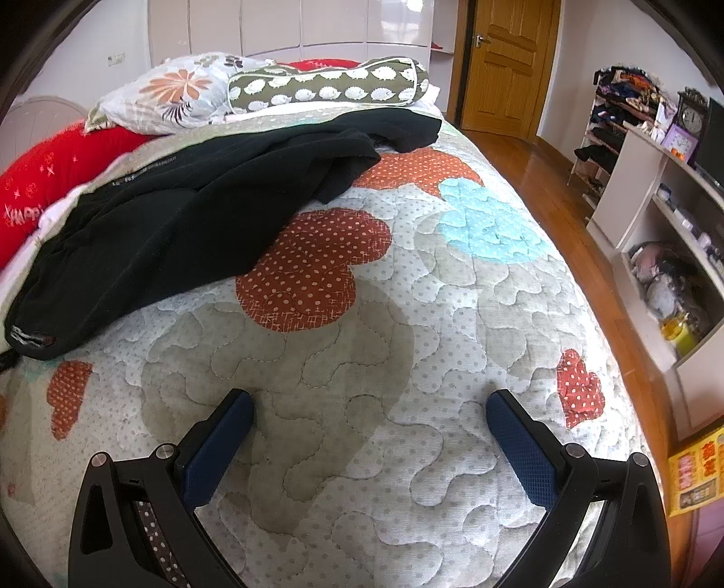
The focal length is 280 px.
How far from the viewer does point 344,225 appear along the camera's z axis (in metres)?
0.161

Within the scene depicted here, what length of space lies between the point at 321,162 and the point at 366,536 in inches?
7.16

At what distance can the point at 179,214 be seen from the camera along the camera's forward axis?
0.116 m

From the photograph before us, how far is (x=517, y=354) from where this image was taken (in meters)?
0.117

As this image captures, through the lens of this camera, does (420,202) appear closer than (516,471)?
No

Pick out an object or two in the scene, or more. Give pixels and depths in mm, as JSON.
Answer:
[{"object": "pants", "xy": [180, 217], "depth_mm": 116}]

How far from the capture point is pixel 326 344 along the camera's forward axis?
0.118m

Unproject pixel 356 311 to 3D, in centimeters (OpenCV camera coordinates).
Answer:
(-0.5, 0.0, 12.8)

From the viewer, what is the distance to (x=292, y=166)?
13.5 centimetres

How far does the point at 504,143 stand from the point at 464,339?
2659mm

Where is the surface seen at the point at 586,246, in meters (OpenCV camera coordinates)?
(1.122, -0.338, 1.084)

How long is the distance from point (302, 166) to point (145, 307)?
0.126 meters

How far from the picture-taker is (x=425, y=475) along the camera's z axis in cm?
8.7

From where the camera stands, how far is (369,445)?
9.4 cm

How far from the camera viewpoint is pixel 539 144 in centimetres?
205.9

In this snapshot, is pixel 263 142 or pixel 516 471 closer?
pixel 516 471

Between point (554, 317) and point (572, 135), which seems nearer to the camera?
point (554, 317)

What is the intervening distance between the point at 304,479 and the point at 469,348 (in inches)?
3.47
